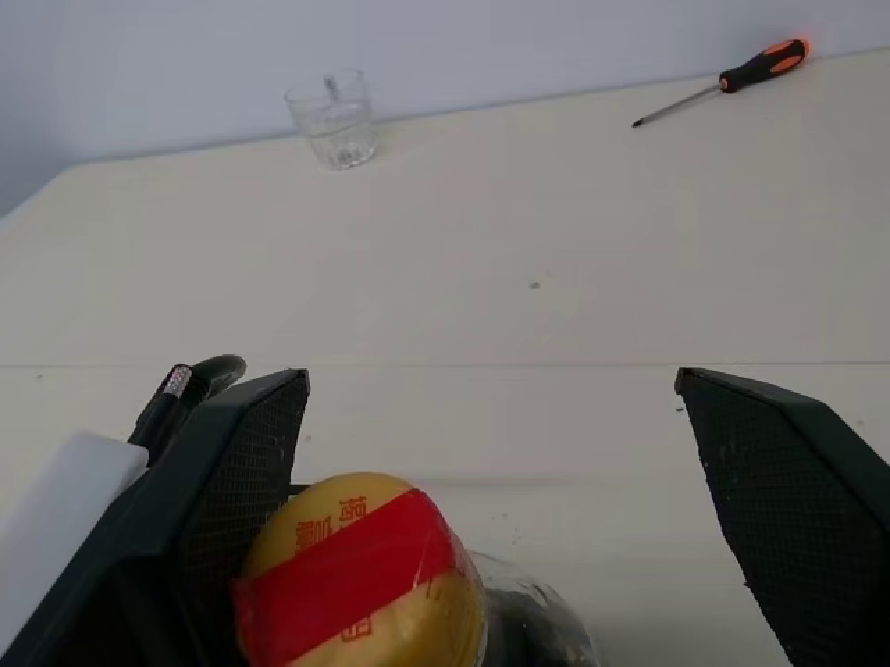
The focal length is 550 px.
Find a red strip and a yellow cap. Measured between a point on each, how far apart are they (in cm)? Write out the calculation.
Red strip: at (301, 603), depth ~ 6.7 cm
Yellow cap: at (431, 628), depth ~ 6.4 cm
Difference across the image ~ 1.6 cm
Depth difference = 6.7 - 6.4 = 0.3 cm
Distance = sqrt(difference across the image**2 + depth difference**2) = sqrt(1.6**2 + 0.3**2) = 1.6 cm
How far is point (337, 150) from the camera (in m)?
0.524
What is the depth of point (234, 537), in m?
0.066
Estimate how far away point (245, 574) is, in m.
0.067
